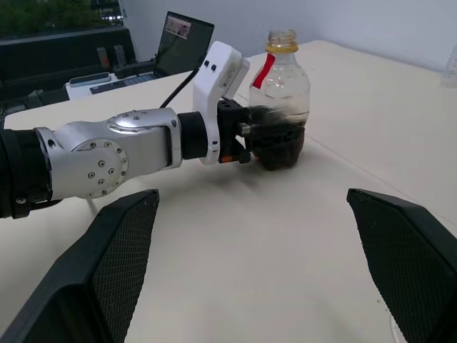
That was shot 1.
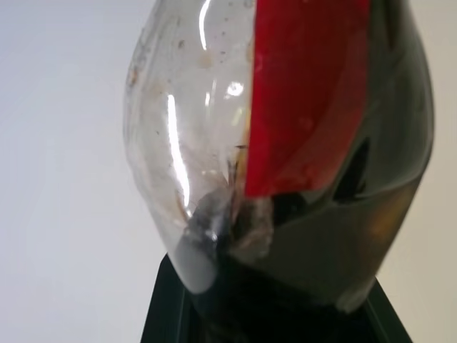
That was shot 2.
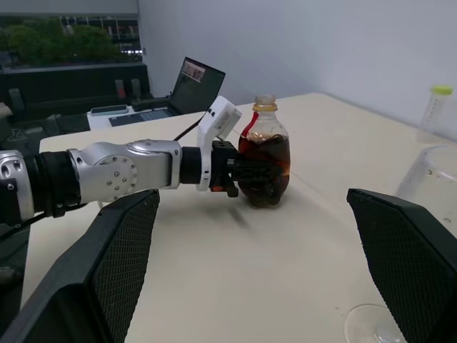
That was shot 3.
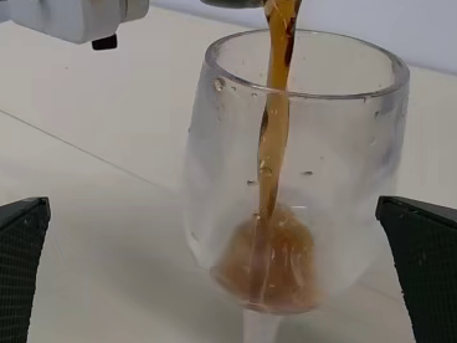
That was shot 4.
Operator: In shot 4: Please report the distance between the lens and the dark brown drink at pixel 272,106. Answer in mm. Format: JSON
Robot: {"estimate_mm": 136}
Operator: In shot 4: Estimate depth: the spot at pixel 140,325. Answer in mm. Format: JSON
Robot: {"estimate_mm": 282}
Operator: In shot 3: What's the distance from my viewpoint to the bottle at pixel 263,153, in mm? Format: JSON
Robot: {"estimate_mm": 377}
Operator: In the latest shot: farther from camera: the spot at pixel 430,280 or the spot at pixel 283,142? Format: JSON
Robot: {"estimate": "spot at pixel 283,142"}
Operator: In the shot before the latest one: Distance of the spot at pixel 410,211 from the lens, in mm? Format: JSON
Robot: {"estimate_mm": 74}
